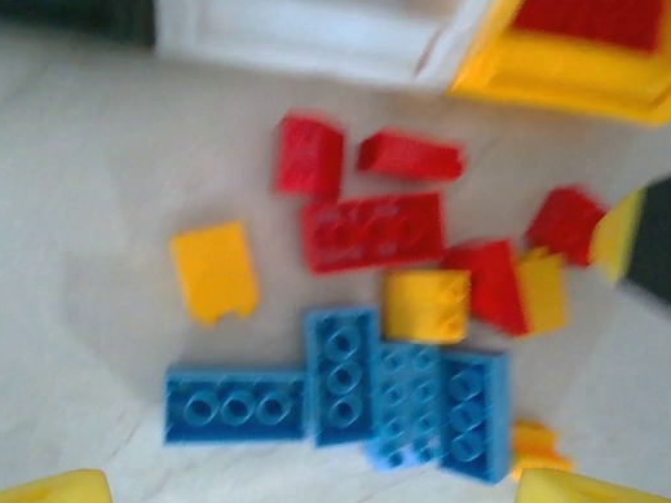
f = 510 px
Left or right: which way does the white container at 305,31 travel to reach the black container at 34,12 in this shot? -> left
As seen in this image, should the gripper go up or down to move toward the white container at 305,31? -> up
